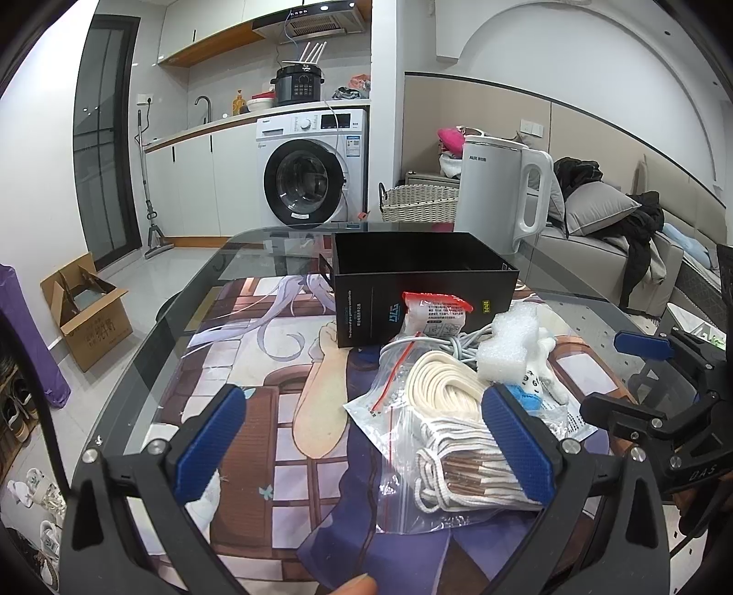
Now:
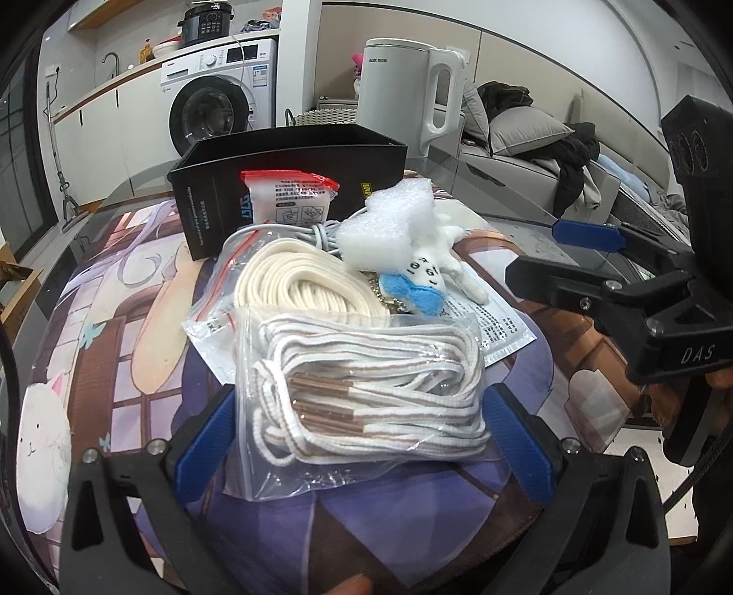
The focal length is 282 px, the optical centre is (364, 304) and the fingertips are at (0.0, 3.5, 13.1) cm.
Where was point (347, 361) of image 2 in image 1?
[479, 450]
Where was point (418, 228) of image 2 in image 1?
[529, 348]
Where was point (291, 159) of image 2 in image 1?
[435, 280]
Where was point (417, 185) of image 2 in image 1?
[528, 310]
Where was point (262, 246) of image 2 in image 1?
[419, 356]
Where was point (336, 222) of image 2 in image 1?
[465, 334]
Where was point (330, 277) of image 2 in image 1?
[468, 384]
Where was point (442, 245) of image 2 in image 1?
[542, 358]
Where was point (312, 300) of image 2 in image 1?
[455, 402]
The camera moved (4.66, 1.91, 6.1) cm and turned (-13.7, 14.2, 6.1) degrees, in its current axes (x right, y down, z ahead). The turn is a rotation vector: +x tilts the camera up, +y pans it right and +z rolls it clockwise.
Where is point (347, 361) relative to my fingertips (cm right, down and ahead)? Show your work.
Same point in image 1: (479, 450)
Lens distortion: too large to triangulate
Estimated depth ~ 10.3 cm
Right of the camera = (x - centre x) * depth / focal length = (347 - 364) * 10.3 / 282 = -0.6 cm
Down from the camera = (y - centre y) * depth / focal length = (361 - 304) * 10.3 / 282 = 2.1 cm
Offset = (right, down, depth) - fingertips = (-0.6, 2.1, 10.3) - (0.0, 3.5, 13.1) = (-0.6, -1.4, -2.8) cm
Between the fingers? no
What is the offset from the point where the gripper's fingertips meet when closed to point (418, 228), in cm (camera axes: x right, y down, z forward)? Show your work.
Same point in image 1: (529, 348)
Lens distortion: too large to triangulate
Estimated depth ~ 16.0 cm
Right of the camera ~ 3.2 cm
Down from the camera ~ -4.5 cm
Offset = (right, down, depth) - fingertips = (3.2, -4.5, 16.0) - (0.0, 3.5, 13.1) = (3.2, -8.0, 2.9) cm
Between the fingers? no
